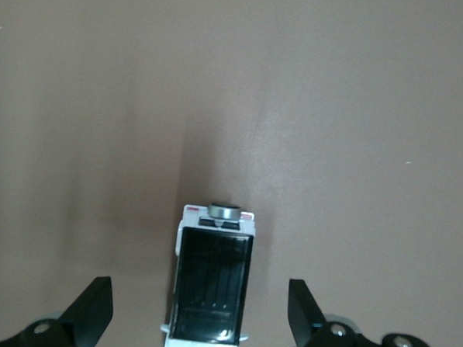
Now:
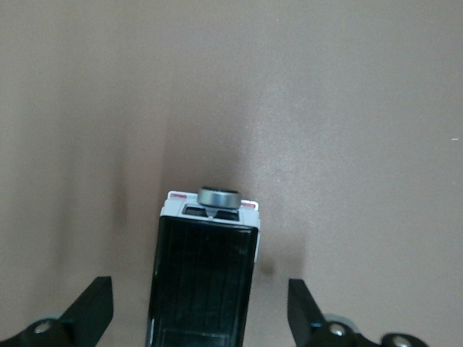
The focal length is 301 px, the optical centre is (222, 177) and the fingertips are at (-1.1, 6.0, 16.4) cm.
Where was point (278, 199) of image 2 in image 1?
[270, 210]
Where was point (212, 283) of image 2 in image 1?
[220, 276]
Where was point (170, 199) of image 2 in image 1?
[187, 212]
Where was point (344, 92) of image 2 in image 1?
[322, 125]
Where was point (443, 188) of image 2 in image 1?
[399, 201]
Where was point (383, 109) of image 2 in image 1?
[352, 139]
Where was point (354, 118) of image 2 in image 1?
[330, 146]
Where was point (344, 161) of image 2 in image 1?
[322, 179]
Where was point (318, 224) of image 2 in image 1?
[301, 229]
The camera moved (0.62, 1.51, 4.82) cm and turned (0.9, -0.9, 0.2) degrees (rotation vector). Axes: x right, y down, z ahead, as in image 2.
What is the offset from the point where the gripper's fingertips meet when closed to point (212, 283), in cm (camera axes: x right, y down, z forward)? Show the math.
Match in image 1: (220, 276)
Lens distortion: small
With the camera's turn undone = (220, 276) rotated by (-0.9, 0.9, -0.2) degrees = (225, 281)
Disparity in x = 225 - 212 = 13 px
Pixels from centre = 225 - 222 = 3 px
Depth = (focal length * move right - pixels from centre * move ahead) / disparity = (301 * 0.62 - 3 * 4.82) / 13 = (186.62 - 14.46) / 13 = 172.16 / 13 = 13.2 cm
Right of the camera = (x - centre x) * depth / focal length = (212 - 222) * 13.2 / 301 = -0.4 cm
Down from the camera = (y - centre y) * depth / focal length = (283 - 177) * 13.2 / 301 = 4.6 cm
Offset = (right, down, depth) - fingertips = (-0.4, 4.6, 13.2) - (-1.1, 6.0, 16.4) = (0.7, -1.4, -3.2) cm
If I closed now, would that point be between the fingertips? maybe
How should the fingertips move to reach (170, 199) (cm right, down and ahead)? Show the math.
Match in image 1: (187, 212)
Lens distortion: small
With the camera's turn undone = (187, 212) rotated by (-0.9, 0.9, -0.2) degrees = (192, 217)
Disparity in x = 192 - 170 = 22 px
Pixels from centre = 192 - 222 = -30 px
Depth = (focal length * move right - pixels from centre * move ahead) / disparity = (301 * 0.62 - (-30) * 4.82) / 22 = (186.62 - (-144.6)) / 22 = 331.22 / 22 = 15.1 cm
Right of the camera = (x - centre x) * depth / focal length = (170 - 222) * 15.1 / 301 = -2.6 cm
Down from the camera = (y - centre y) * depth / focal length = (199 - 177) * 15.1 / 301 = 1.1 cm
Offset = (right, down, depth) - fingertips = (-2.6, 1.1, 15.1) - (-1.1, 6.0, 16.4) = (-1.5, -4.9, -1.3) cm
If I closed now, would that point be between the fingertips? no
